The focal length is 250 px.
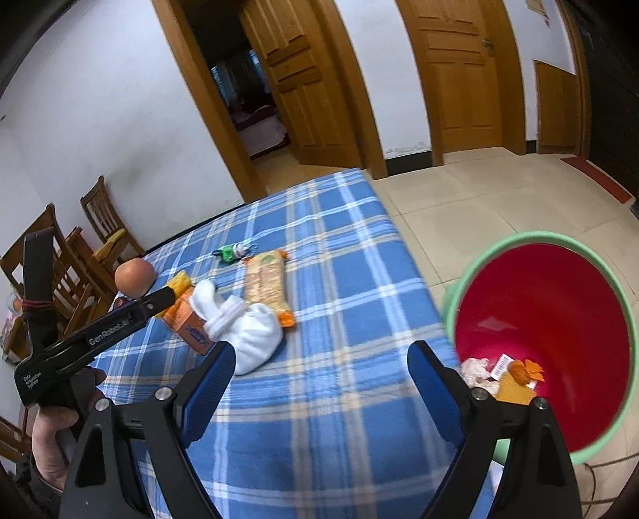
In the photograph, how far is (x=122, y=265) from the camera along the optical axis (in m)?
0.323

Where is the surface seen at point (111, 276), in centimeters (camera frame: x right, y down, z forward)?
(-128.4, -0.6, 110.4)

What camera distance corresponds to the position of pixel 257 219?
37.1 cm

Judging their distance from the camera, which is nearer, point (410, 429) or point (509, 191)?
point (410, 429)

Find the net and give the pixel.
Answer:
[181, 282]

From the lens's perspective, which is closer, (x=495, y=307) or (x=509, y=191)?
(x=495, y=307)

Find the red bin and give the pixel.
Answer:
(551,311)

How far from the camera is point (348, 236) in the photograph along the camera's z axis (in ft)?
0.888

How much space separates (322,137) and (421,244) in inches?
51.65

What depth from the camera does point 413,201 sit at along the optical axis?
1259 mm

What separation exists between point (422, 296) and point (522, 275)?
0.563ft

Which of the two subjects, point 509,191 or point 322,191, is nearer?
point 322,191

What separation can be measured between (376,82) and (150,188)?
1.665 m

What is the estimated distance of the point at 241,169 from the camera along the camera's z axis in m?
1.429

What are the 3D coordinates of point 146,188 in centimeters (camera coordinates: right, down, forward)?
(-126.2, -64.9, 137.1)

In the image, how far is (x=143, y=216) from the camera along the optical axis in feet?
4.978

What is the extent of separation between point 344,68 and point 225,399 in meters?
1.564

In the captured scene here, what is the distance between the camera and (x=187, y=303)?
20.8cm

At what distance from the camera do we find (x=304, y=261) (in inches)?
10.38
